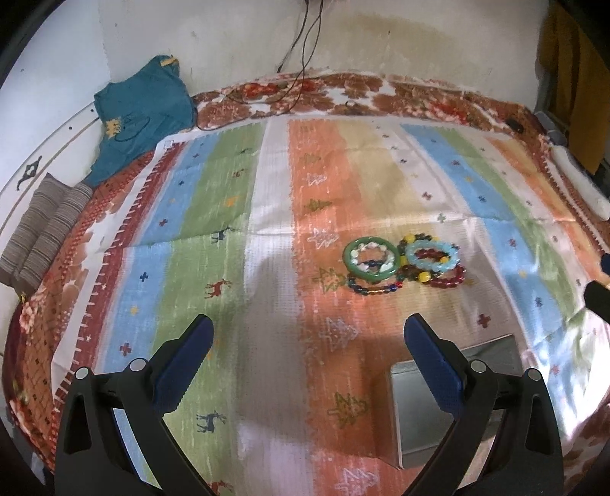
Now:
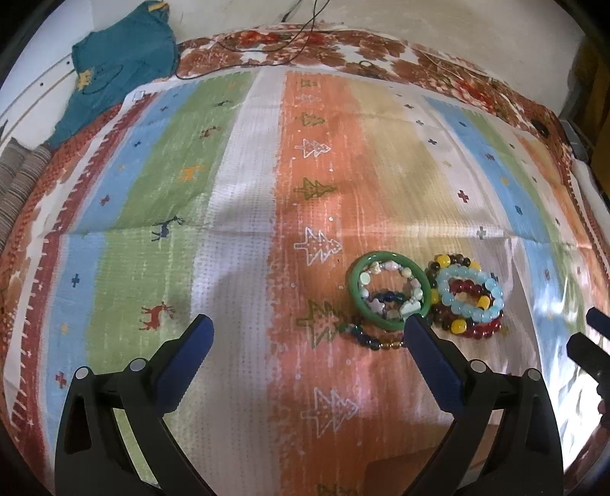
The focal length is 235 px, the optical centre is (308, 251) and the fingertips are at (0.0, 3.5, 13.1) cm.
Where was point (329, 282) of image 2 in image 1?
[332, 257]
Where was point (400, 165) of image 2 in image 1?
[377, 181]
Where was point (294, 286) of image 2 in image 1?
[309, 261]
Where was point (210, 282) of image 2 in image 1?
[255, 263]
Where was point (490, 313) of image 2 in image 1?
[447, 265]
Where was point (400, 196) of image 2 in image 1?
[377, 202]
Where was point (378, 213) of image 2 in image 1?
[361, 215]
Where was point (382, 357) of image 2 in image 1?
[372, 300]
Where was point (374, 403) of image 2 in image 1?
[370, 331]
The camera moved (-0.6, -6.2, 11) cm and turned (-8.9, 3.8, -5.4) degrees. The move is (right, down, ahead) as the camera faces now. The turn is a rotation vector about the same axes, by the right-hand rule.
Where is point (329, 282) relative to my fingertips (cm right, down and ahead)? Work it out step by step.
Same point in image 1: (332, 257)
Lens distortion: small
With the camera's turn undone = (332, 257) rotated by (8.9, -3.8, 5.4) degrees = (318, 222)
Shift in y = 222 - 282 = -60 px
Pixels from centre = 222 - 251 = -29 px
Depth = (focal length × move down - pixels from centre × move ahead) / shift = (235 × (-6.2) - (-29) × 11) / (-60) = (-1457 - (-319)) / (-60) = -1138 / (-60) = 19.0 cm
Right of the camera = (x - centre x) × depth / focal length = (329 - 308) × 19.0 / 235 = 1.7 cm
Down from the camera = (y - centre y) × depth / focal length = (282 - 251) × 19.0 / 235 = 2.5 cm
Offset = (right, down, depth) - fingertips = (1.7, 2.5, 19.0) - (0.0, 3.5, 13.1) = (1.7, -1.0, 5.9) cm
Would the fingertips close on that exact spot? no
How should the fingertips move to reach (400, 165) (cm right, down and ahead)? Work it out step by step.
Same point in image 1: (377, 181)
Lens distortion: too large to triangulate
Depth by eye ≈ 26.3 cm
Right of the camera ≈ 11.4 cm
Down from the camera ≈ -10.8 cm
Offset = (right, down, depth) - fingertips = (11.4, -10.8, 26.3) - (0.0, 3.5, 13.1) = (11.4, -14.3, 13.2) cm
Would the fingertips close on that exact spot? no
